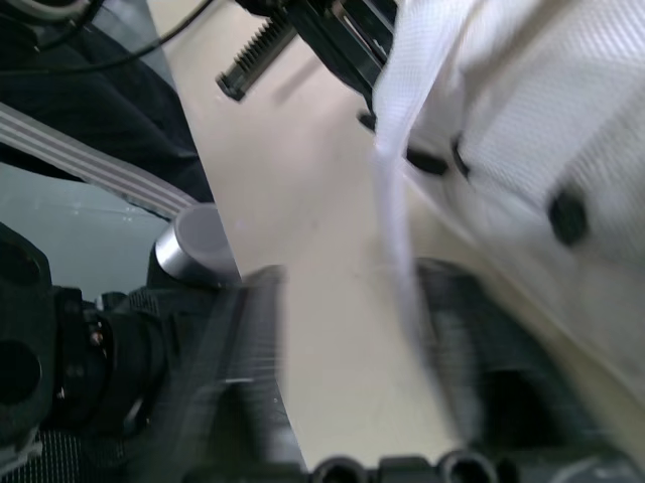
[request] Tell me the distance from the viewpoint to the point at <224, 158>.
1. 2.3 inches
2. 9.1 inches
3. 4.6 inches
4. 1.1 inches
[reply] 2
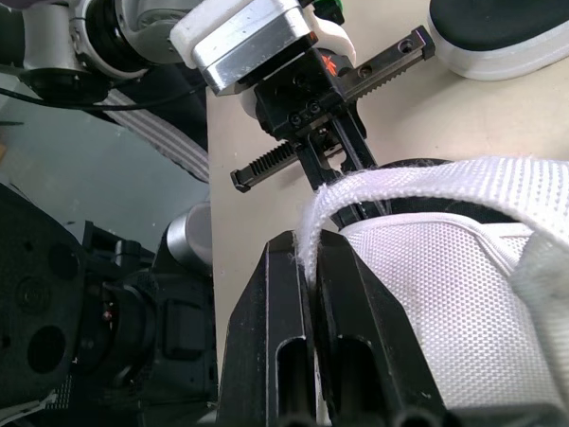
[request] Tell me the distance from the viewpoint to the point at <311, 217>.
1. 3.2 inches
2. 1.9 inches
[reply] 1
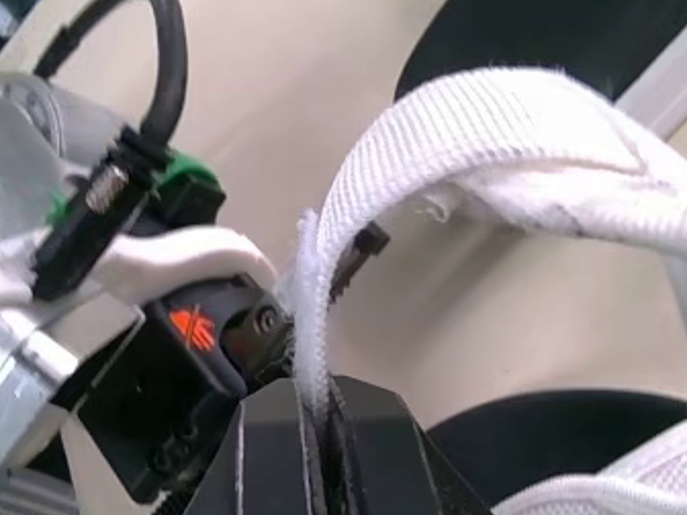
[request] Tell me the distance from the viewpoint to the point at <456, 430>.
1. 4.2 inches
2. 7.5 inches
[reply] 2
